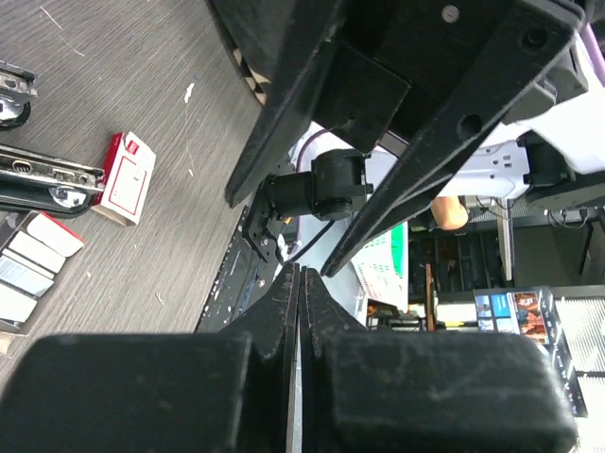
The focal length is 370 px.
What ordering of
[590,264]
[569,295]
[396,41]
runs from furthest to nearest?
1. [590,264]
2. [569,295]
3. [396,41]

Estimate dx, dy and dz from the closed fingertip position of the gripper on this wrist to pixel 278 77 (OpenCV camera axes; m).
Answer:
(-0.008, -0.078, 0.002)

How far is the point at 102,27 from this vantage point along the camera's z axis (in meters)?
0.308

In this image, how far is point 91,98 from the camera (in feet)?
0.954

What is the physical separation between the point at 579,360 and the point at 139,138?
3.921 m

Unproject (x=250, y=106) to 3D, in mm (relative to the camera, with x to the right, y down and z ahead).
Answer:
(-76, -175, 532)

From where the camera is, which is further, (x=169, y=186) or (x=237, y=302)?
(x=237, y=302)

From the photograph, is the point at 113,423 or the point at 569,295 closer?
the point at 113,423

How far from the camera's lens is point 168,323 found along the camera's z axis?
340 millimetres

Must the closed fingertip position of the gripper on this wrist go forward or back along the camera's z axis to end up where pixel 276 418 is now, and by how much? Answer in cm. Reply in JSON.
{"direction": "back", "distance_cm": 8.5}

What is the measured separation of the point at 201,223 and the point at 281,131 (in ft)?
0.855

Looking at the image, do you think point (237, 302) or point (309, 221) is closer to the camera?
point (237, 302)

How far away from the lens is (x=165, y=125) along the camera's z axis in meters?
0.367

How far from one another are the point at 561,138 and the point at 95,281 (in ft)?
1.338

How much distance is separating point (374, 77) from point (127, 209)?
0.718ft

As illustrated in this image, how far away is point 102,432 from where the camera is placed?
2.9 cm

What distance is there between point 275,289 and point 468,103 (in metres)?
0.096

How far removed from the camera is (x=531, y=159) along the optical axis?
1.404 feet

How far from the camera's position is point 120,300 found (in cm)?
29.6

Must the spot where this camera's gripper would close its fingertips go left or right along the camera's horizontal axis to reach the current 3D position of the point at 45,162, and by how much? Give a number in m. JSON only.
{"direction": "left", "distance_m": 0.154}

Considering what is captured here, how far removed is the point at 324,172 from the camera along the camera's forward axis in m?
0.481

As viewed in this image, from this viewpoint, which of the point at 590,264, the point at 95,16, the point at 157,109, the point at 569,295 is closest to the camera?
the point at 95,16

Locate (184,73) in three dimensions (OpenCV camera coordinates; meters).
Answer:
(-0.129, -0.170, 0.403)

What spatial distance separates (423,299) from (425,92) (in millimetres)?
3325

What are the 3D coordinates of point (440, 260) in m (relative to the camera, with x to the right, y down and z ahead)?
(1.918, 0.460, 5.135)

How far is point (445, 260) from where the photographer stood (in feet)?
16.809

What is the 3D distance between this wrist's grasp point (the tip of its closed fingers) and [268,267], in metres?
0.376
